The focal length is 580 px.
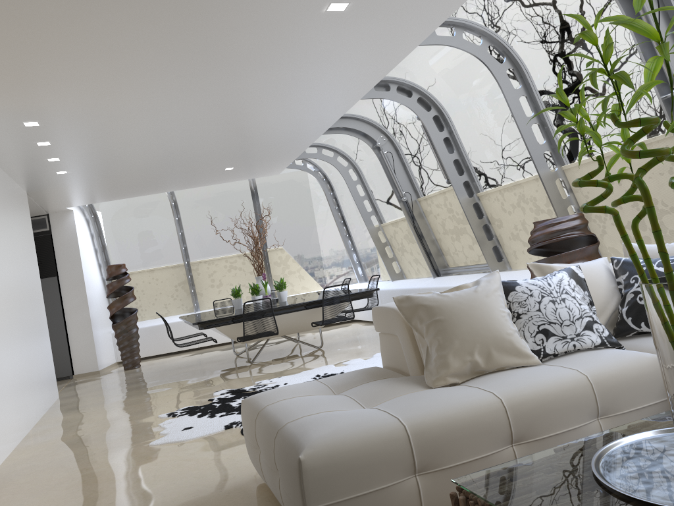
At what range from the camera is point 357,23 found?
4.37 metres

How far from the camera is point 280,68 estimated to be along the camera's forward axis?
16.5 feet

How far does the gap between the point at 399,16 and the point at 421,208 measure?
176 inches

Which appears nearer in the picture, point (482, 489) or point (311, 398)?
point (482, 489)

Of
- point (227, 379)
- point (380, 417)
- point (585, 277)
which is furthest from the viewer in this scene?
point (227, 379)

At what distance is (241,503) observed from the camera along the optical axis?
3036 millimetres

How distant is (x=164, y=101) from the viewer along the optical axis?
17.7 ft

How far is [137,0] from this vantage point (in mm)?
3499

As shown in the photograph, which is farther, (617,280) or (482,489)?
(617,280)

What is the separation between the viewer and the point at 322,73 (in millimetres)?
5356

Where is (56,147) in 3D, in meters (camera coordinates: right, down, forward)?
(-3.01, -1.13, 6.28)

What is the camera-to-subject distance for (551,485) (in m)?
1.63

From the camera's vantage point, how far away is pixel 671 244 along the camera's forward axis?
136 inches

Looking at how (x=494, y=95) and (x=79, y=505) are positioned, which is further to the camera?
(x=494, y=95)

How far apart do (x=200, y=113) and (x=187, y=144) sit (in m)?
1.23

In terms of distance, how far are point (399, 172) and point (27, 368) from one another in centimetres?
541

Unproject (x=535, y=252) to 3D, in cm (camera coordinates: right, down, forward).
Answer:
(177, 0, 522)

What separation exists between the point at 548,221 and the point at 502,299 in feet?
6.84

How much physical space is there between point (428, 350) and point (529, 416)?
0.66m

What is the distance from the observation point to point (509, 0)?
5.11 meters

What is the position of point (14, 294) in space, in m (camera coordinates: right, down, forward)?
(-3.51, 0.45, 6.37)

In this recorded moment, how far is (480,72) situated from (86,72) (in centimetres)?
390

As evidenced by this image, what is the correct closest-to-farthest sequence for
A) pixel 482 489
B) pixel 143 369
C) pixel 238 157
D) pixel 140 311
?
pixel 482 489, pixel 238 157, pixel 143 369, pixel 140 311
